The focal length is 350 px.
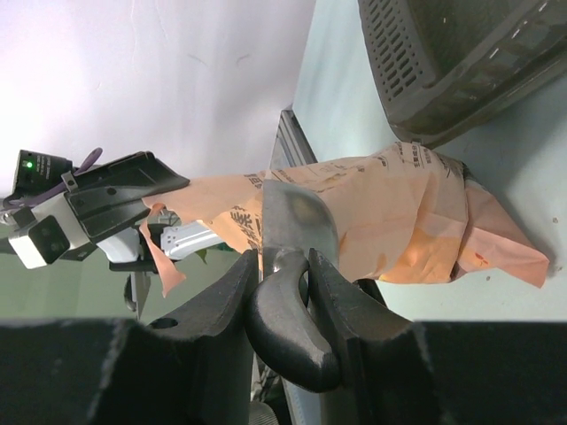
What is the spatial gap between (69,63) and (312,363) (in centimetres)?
78.9

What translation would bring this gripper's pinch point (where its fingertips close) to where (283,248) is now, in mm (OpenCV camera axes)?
(-1, -2, 4)

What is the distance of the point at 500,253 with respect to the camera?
27.9 cm

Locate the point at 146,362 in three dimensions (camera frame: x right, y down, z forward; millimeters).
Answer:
(-16, 17, 39)

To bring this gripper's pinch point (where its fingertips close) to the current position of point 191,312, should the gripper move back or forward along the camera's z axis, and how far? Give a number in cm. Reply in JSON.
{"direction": "back", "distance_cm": 7.1}

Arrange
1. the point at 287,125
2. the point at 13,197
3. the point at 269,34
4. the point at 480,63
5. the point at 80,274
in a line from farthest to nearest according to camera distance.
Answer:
the point at 80,274, the point at 287,125, the point at 269,34, the point at 13,197, the point at 480,63

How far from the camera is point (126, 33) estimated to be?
0.648m

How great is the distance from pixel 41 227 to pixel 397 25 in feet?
1.275

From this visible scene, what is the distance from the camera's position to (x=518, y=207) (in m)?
0.285

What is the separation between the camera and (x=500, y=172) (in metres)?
0.299

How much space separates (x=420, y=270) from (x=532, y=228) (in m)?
0.092

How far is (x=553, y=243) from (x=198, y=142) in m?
0.777

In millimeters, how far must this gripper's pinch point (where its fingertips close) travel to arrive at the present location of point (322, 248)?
26

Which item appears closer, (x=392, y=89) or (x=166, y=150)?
(x=392, y=89)

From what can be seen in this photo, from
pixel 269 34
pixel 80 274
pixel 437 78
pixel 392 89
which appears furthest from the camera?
pixel 80 274

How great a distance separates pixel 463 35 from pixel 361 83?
7.78 inches

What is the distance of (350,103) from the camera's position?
0.546 meters

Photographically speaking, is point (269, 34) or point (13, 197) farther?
point (269, 34)

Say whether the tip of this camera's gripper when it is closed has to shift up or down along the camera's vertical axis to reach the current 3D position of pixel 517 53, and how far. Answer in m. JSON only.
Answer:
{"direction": "up", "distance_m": 0.112}

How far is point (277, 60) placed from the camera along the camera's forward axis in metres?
0.769

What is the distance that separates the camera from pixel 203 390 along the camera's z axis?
0.191ft

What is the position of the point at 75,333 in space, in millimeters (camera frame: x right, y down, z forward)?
(-20, 11, 33)

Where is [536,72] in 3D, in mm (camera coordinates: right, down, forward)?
(150, -86, 206)

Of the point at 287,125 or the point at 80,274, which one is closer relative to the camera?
the point at 287,125

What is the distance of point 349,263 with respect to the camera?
0.762ft

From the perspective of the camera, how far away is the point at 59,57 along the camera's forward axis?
646mm

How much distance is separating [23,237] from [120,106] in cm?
51.5
